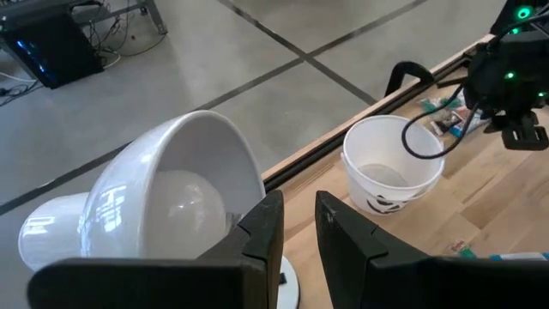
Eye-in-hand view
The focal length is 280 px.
Please identify which of the point at (78, 183) and the point at (134, 83) is nearest the camera.
A: the point at (78, 183)
B: the point at (134, 83)
A
distance from camera to the point at (318, 136)?
A: 3.24 m
B: 1.00 m
C: 5.82 m
D: 1.80 m
D
Looking at this photo, is the point at (374, 175) or the point at (250, 67) farther from where the picture was taken?
A: the point at (374, 175)
B: the point at (250, 67)
B
Distance, the point at (318, 136) to the point at (16, 99)?
A: 2.59 m
B: 5.05 m
C: 9.85 m
D: 19.19 m
A
At what distance from the camera does the point at (16, 99) appear?
A: 1.49 m
B: 2.36 m
B
The point at (99, 214) — depth?
A: 0.08 m
B: 0.12 m
B
